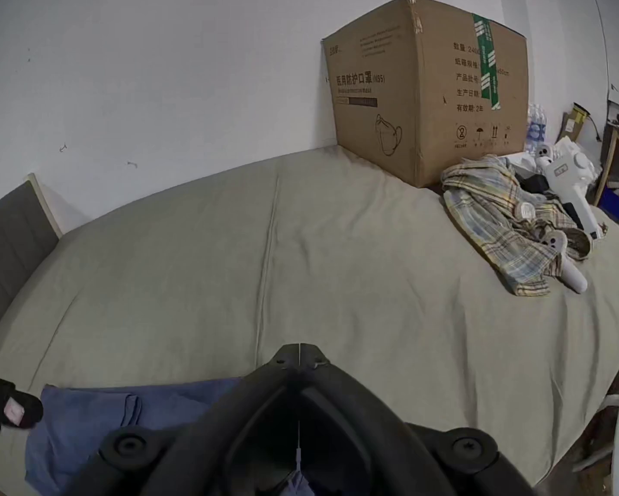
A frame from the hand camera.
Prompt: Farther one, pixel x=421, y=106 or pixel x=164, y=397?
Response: pixel x=421, y=106

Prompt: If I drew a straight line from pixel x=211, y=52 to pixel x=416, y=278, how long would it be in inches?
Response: 40.8

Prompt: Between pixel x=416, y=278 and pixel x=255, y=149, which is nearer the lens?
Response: pixel x=416, y=278

